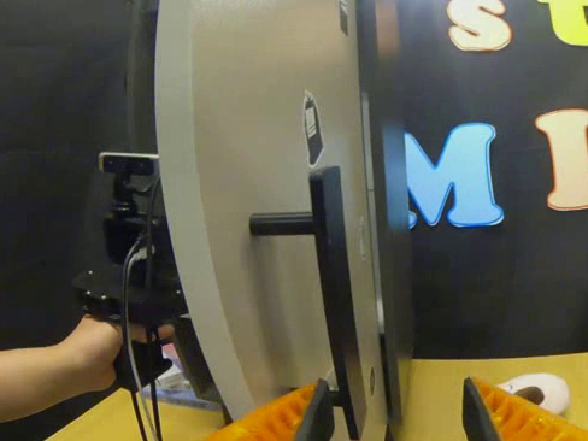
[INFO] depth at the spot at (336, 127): 29.7 centimetres
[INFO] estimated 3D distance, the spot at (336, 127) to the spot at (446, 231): 74.5 centimetres
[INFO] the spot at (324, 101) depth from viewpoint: 26.7 centimetres
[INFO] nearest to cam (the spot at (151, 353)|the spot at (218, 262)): the spot at (218, 262)
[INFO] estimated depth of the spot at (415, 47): 96.8 centimetres
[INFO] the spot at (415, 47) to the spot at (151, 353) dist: 106.7 centimetres
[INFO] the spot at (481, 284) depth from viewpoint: 90.6 centimetres
